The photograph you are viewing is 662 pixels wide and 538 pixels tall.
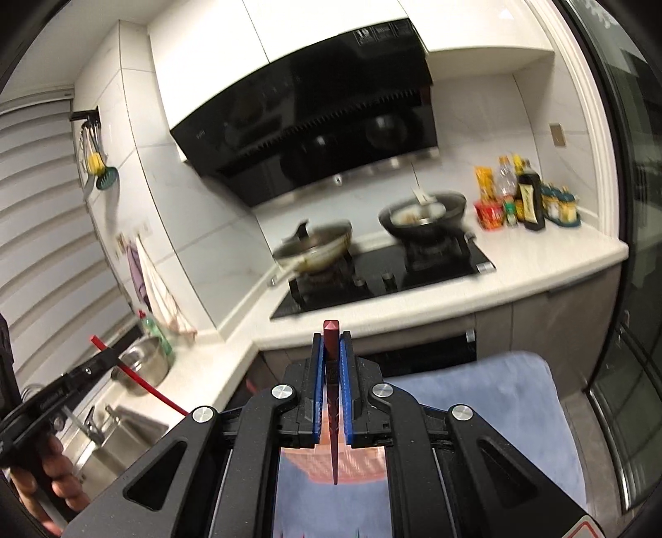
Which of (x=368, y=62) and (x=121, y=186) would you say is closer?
(x=368, y=62)

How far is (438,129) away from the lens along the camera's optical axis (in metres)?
0.903

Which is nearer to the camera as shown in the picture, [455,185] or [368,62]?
[368,62]

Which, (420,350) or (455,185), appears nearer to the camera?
(420,350)

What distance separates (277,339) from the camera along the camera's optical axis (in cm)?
76.4

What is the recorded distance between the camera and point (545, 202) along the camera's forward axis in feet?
2.489

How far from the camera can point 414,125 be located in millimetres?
802

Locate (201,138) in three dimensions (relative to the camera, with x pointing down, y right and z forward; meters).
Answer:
(-0.501, -0.471, 0.729)

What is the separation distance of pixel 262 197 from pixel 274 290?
0.428 m

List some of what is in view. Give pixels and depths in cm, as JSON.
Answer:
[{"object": "pink basket", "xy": [356, 468], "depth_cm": 31.1}]

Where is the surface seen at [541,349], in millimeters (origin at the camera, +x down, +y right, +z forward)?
(241, 704, 626)

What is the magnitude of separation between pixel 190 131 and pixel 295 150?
418mm

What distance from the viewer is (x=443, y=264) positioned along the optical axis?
2.565ft

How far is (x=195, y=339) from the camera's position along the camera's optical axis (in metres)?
0.864

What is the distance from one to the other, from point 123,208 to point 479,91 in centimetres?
153.6

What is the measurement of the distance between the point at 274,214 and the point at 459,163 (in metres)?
0.912

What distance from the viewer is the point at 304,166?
3.196 ft

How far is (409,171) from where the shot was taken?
1.017 m
